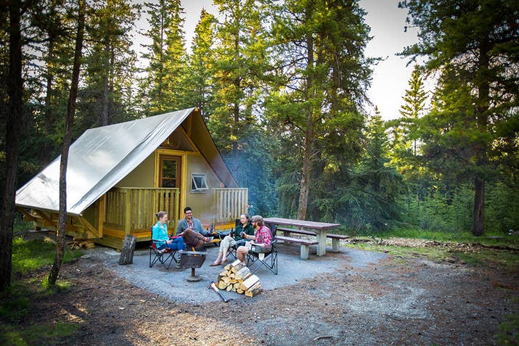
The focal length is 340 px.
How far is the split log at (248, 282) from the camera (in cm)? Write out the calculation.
Endpoints: (241, 289), (257, 276)
Physical span: about 30.7 cm
Apparent span = sqrt((257 - 241)^2 + (289 - 276)^2) = 21 px
Distance from the camera = focal length * physical span / apparent span = 340 * 30.7 / 21 = 497.0 cm
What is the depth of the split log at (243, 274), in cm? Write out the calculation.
Endpoints: (234, 279), (248, 268)
Physical span: about 27.4 cm
Apparent span = sqrt((248 - 234)^2 + (279 - 268)^2) = 18 px
Distance from the camera = focal length * physical span / apparent span = 340 * 27.4 / 18 = 517.6 cm
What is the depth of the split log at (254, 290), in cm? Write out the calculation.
Endpoints: (245, 296), (261, 284)
Physical span: about 29.3 cm
Apparent span = sqrt((261 - 245)^2 + (296 - 284)^2) = 20 px
Distance from the camera = focal length * physical span / apparent span = 340 * 29.3 / 20 = 498.1 cm
